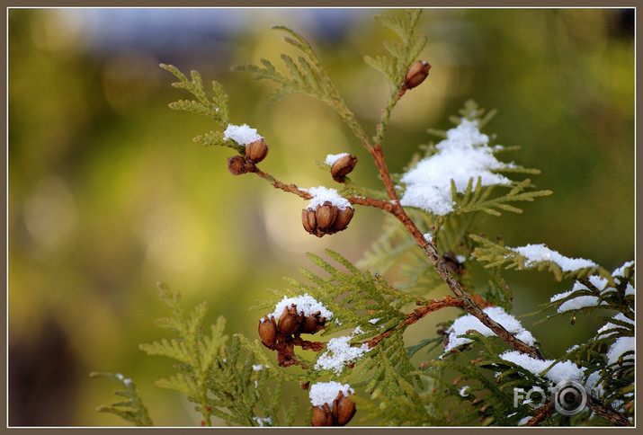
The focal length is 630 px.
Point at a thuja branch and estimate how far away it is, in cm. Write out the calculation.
Location: (439, 261)
Edge pixels: (369, 150), (536, 358)
Size in pixels = sqrt((536 - 369)^2 + (358 - 150)^2) = 267 px
Physical size: about 5.6 cm
Depth = focal length * physical size / size in pixels = 630 * 5.6 / 267 = 13.2 cm
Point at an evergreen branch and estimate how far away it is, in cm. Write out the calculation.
Location: (525, 263)
Edge pixels: (475, 249), (610, 278)
Size in pixels = sqrt((610 - 475)^2 + (278 - 249)^2) = 138 px
Physical size: about 2.6 cm
Depth = focal length * physical size / size in pixels = 630 * 2.6 / 138 = 11.9 cm
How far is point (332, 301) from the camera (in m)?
0.13
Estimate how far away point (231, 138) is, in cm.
13.0
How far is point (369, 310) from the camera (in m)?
0.13
